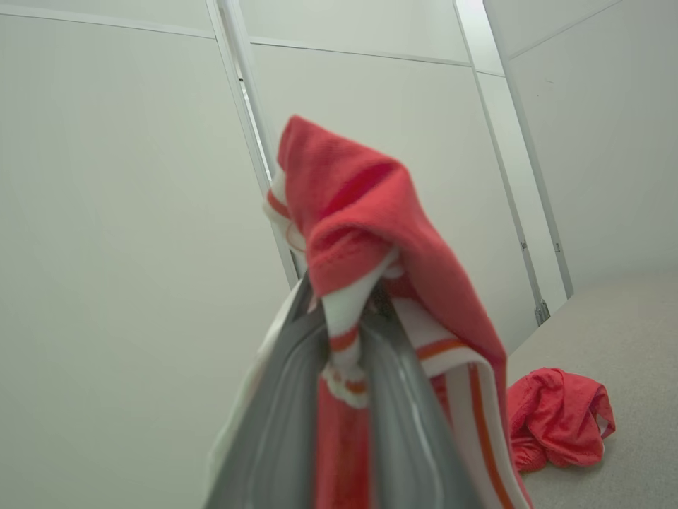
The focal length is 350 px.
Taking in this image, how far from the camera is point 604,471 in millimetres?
408

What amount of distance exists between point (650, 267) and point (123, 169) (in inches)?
56.98

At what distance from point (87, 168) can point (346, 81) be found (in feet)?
2.004

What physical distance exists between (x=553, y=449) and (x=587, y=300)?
2.353 feet

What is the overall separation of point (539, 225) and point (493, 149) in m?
0.337

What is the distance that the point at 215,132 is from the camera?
0.695m

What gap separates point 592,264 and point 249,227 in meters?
1.165

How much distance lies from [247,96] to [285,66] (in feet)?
0.434

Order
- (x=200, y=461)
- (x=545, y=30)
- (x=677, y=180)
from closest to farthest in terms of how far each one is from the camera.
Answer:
1. (x=200, y=461)
2. (x=677, y=180)
3. (x=545, y=30)

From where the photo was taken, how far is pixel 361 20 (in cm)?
91.3

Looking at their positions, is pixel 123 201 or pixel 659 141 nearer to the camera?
pixel 123 201

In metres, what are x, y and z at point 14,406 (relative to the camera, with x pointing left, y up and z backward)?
(0.463, -0.217, -0.492)

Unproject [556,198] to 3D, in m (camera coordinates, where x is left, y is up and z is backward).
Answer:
(-0.783, 0.202, -1.190)

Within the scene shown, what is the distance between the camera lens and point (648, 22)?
867 millimetres

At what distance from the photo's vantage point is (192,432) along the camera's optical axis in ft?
2.059

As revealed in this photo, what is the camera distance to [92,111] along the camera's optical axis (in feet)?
1.875

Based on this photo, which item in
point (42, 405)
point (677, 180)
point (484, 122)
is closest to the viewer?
point (42, 405)

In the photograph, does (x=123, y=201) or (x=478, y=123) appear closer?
(x=123, y=201)

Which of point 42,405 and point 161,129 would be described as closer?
point 42,405

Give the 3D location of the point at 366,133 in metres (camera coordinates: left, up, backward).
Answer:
(-0.076, 0.320, -0.896)

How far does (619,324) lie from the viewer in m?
0.752

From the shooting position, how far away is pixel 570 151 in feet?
3.650

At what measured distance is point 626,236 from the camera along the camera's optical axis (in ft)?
3.487
